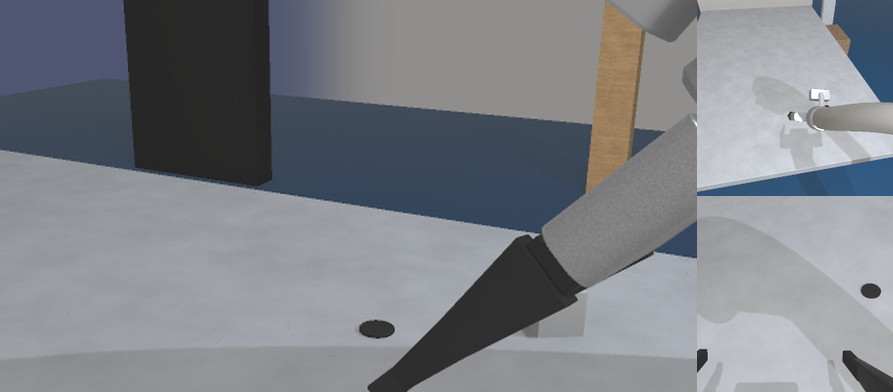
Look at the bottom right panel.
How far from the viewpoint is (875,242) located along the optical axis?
1.018 feet

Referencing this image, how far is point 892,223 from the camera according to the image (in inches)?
13.12

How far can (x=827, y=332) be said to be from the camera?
0.741 ft

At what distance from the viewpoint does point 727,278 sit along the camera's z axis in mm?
295

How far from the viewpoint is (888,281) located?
26.4 centimetres

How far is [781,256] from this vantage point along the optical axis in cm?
31.3

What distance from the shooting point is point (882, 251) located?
0.30 meters

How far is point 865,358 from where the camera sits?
20.5 cm

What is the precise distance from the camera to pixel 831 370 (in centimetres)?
19.9
